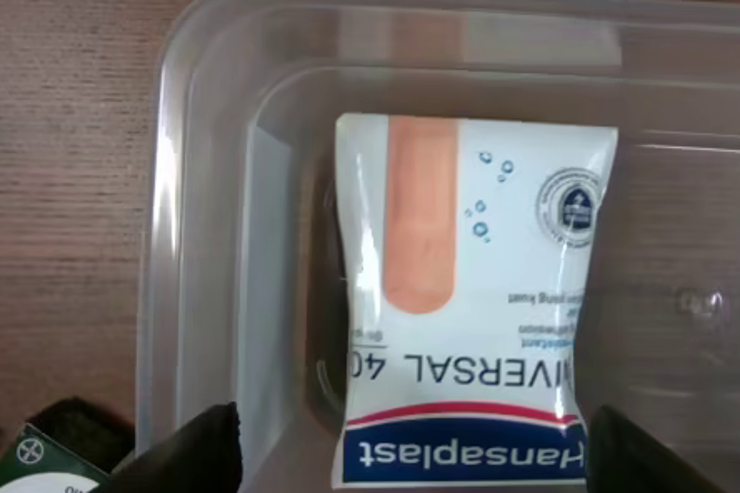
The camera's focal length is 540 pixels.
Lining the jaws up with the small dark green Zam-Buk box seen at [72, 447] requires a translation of four inches left and three inches down.
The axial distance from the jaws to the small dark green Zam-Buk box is two inches.
